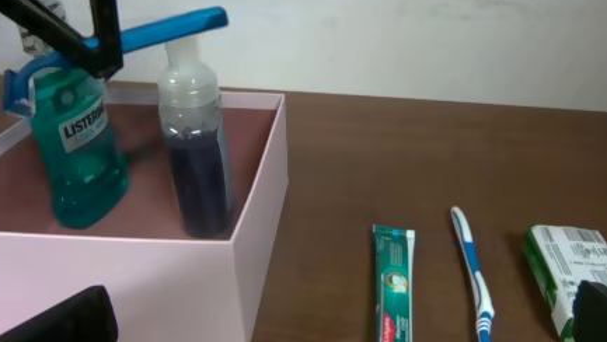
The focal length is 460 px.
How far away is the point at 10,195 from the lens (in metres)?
0.347

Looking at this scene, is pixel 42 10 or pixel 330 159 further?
pixel 330 159

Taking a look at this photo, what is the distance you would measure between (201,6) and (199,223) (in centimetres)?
34.9

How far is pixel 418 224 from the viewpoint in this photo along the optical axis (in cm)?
38.9

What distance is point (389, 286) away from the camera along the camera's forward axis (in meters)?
0.305

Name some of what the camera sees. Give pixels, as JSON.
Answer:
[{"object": "container", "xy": [100, 279]}]

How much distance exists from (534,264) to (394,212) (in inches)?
4.79

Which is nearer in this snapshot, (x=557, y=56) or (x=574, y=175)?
(x=574, y=175)

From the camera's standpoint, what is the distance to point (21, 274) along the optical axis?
10.24 inches

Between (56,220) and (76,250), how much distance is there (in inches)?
6.83

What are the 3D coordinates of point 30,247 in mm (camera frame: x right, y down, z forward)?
(-143, 40, 249)

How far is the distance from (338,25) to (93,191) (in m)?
0.356

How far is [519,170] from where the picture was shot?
457 mm

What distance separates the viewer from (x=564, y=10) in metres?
0.517

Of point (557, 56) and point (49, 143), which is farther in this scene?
point (557, 56)

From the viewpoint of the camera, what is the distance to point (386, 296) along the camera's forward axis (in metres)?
0.297

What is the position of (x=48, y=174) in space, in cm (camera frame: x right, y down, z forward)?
(-19.4, 0.2, 36.0)

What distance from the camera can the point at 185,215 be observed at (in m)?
0.372
